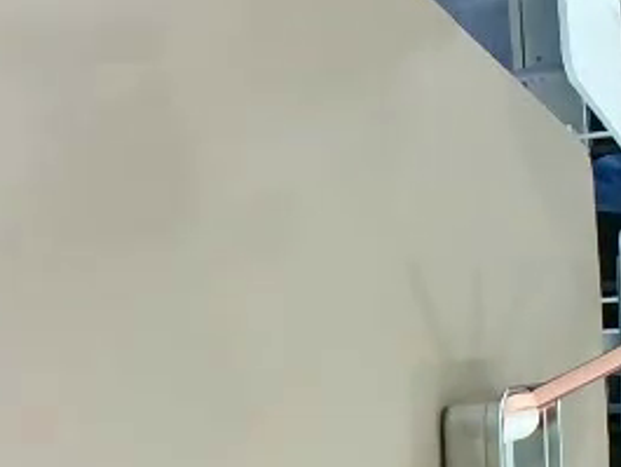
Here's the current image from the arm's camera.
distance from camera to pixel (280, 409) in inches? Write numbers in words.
nineteen inches
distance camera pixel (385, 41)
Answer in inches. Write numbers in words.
twenty-six inches
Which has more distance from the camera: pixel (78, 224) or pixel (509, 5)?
pixel (509, 5)
